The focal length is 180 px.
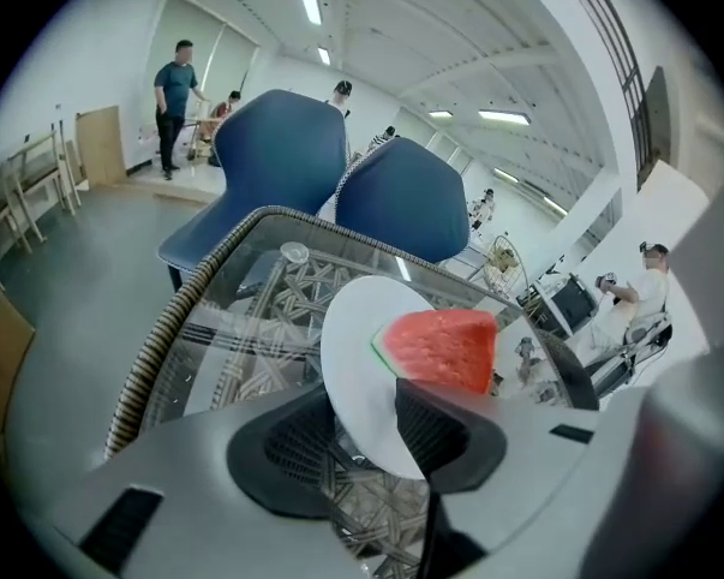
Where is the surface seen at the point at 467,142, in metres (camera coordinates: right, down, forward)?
(3.131, -4.432, 4.101)

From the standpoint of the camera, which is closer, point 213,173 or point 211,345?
point 211,345

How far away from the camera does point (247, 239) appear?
161 millimetres

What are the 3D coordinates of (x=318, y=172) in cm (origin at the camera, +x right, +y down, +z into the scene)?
(-13.2, -35.7, 49.3)

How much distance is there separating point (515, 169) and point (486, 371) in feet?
20.507

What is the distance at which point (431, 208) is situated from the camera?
0.485 m

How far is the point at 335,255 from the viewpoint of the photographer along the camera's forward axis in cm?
21.2

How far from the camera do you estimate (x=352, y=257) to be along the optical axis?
0.733ft

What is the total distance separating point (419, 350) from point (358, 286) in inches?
2.22

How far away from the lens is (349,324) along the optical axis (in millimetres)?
109

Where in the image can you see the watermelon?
(442, 348)

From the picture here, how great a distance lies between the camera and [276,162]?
46.1 centimetres

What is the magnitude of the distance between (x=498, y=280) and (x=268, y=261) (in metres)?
1.400

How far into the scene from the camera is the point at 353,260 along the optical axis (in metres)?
0.221

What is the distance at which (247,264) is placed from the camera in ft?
0.477

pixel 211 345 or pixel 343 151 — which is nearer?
pixel 211 345

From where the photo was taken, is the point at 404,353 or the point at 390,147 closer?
the point at 404,353

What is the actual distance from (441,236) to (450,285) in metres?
0.297
